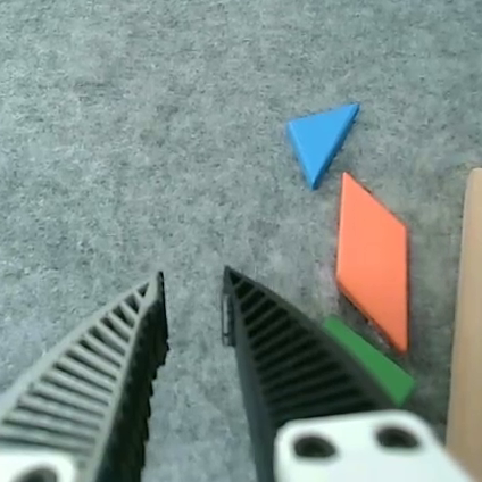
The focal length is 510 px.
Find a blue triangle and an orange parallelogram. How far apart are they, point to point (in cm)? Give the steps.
Blue triangle: at (317, 134), depth ≈ 22.4 cm
Orange parallelogram: at (371, 238), depth ≈ 19.7 cm
Gap across the image ≈ 4.6 cm
Depth gap = 22.4 - 19.7 = 2.7 cm
Straight-line distance = √(gap across the image² + depth gap²) = √(4.6² + 2.7²) = 5.3 cm
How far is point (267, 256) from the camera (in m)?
0.209
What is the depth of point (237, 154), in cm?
23.4
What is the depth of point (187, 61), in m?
0.265
